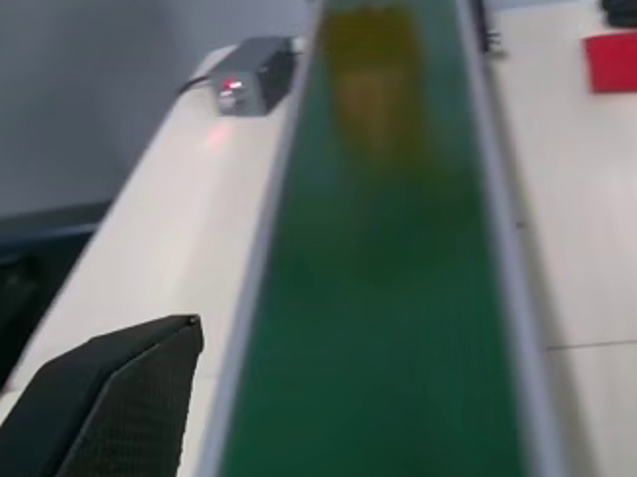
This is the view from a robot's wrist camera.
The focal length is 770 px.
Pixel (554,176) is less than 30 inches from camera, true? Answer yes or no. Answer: Yes.
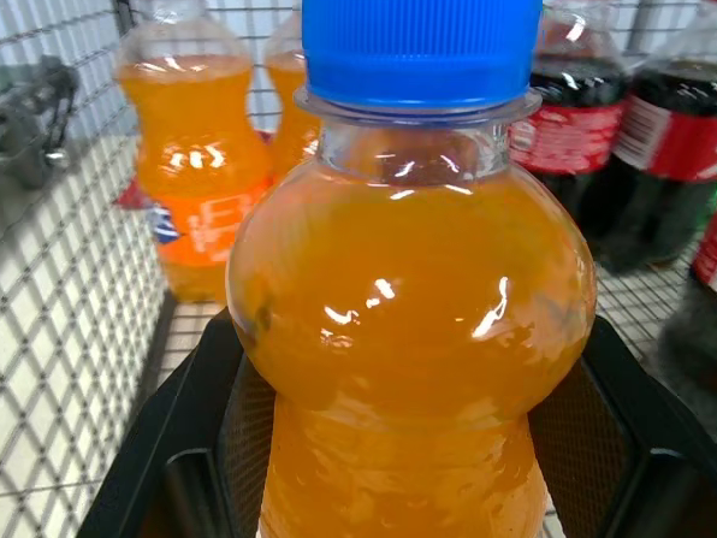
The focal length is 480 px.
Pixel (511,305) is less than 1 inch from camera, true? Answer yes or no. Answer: No.
